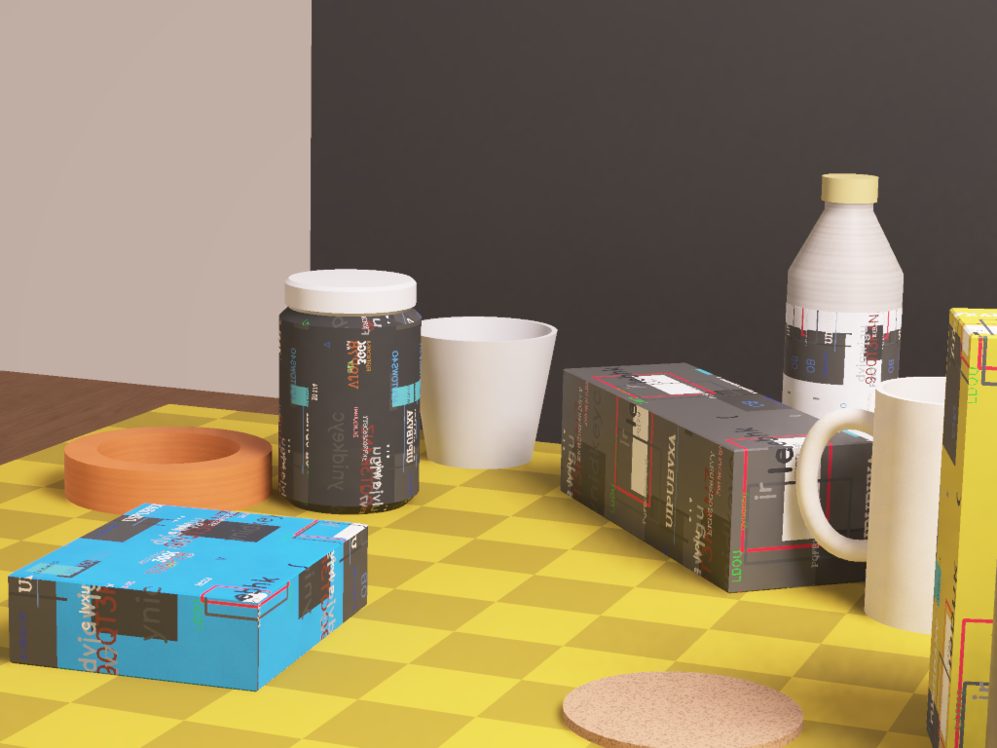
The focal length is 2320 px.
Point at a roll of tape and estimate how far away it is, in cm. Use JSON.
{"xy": [167, 483], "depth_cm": 118.5}
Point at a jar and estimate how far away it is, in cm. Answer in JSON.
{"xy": [349, 392], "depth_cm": 118.3}
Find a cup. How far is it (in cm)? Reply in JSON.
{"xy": [483, 389], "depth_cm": 129.2}
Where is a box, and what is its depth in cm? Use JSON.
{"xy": [189, 596], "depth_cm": 91.9}
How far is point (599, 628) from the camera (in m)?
1.01
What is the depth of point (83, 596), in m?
0.93
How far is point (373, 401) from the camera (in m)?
1.19
